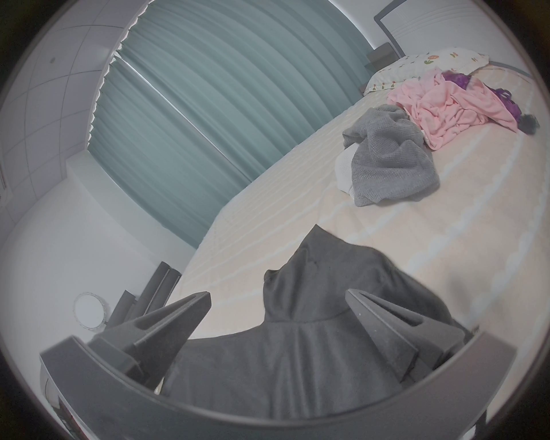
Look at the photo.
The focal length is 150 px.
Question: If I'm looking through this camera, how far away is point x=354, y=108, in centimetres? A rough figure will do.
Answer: Around 68 cm.

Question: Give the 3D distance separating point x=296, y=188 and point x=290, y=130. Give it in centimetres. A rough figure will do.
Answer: Around 103 cm.

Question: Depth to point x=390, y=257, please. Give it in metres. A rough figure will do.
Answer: Around 0.14 m.

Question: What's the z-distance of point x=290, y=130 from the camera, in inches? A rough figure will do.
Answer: Around 48 in.

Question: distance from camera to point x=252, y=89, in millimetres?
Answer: Around 1015 mm.

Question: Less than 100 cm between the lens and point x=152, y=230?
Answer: Nope.

